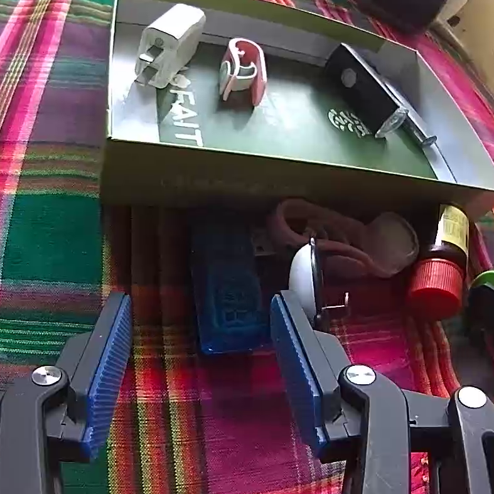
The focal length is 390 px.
Q1. Set the gripper width for the blue stick: how wide is it?
A. 0.046 meters
B. 0.024 meters
A1. B.

Q2. what depth is the blue stick at
A. 0.074 meters
B. 0.026 meters
C. 0.125 meters
D. 0.044 meters
A2. C.

